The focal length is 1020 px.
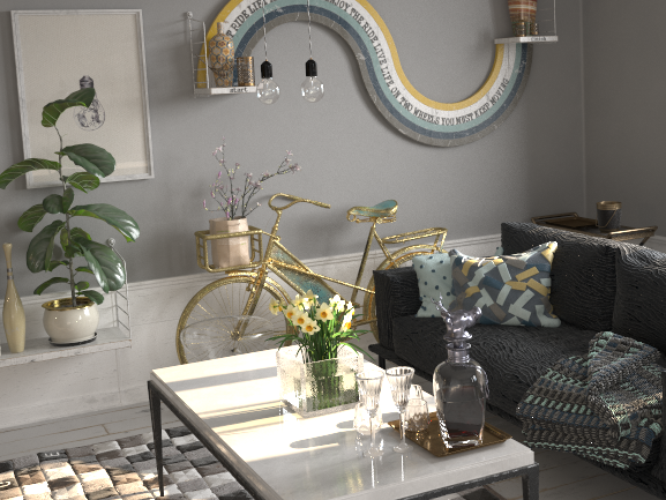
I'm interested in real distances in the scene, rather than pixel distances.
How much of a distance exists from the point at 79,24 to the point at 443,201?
2147 millimetres

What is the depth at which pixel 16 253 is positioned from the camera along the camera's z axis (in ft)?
15.9

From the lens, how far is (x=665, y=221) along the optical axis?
544cm

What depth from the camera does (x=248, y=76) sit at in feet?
16.1

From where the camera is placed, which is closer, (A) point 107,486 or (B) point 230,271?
(A) point 107,486

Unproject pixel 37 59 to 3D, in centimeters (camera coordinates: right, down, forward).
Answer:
(-133, -87, 473)

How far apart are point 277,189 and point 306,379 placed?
2258 millimetres

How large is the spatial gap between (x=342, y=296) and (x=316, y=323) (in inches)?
88.2

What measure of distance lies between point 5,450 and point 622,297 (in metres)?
2.72

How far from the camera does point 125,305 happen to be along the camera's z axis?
16.6 feet

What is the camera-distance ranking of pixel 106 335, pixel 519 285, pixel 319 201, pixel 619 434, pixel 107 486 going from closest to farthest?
pixel 619 434, pixel 107 486, pixel 519 285, pixel 106 335, pixel 319 201

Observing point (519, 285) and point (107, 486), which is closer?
point (107, 486)

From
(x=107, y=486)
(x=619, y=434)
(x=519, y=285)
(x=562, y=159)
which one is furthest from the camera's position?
(x=562, y=159)

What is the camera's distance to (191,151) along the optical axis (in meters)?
5.09

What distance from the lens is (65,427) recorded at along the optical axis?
191 inches

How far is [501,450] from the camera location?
2.81 metres

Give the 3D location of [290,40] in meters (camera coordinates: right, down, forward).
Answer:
(-0.22, -1.07, 5.21)

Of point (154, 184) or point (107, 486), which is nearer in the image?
point (107, 486)

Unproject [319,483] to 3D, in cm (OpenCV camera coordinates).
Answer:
(-3, 60, 268)

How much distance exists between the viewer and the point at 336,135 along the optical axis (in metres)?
5.38

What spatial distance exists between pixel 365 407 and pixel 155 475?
5.23 ft

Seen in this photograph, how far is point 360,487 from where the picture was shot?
2634mm

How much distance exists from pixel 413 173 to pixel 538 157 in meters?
0.83
